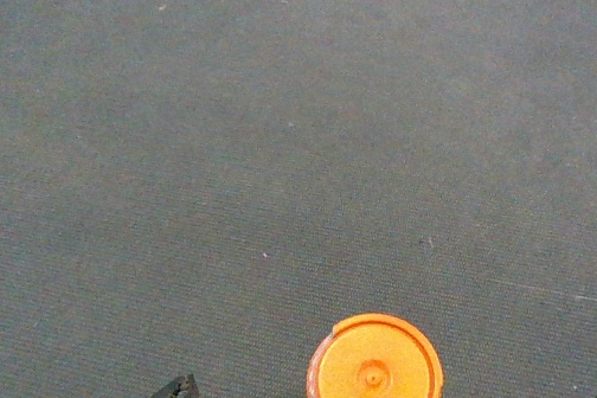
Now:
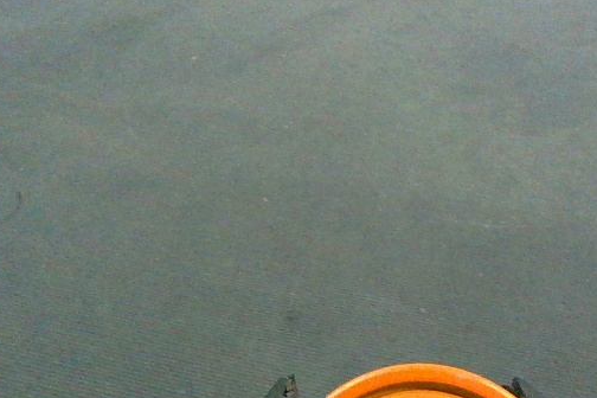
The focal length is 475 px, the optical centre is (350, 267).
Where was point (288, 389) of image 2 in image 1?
on the gripper
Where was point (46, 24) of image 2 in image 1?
out of view
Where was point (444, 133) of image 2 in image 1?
[511, 131]
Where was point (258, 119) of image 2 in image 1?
[252, 111]
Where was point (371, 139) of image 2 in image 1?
[409, 145]
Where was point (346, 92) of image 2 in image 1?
[371, 63]
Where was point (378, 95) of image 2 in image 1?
[416, 66]
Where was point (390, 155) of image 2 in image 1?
[437, 174]
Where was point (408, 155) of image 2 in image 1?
[462, 174]
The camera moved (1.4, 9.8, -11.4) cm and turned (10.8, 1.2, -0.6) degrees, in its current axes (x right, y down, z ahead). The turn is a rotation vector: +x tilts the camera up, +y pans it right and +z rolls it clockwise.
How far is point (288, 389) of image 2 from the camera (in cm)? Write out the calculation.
In image 1: it moves with the camera, so can't triangulate
Estimated depth ~ 8.6 cm
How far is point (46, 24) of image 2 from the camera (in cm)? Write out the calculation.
In image 1: out of view, so can't triangulate
Estimated depth ~ 60.5 cm
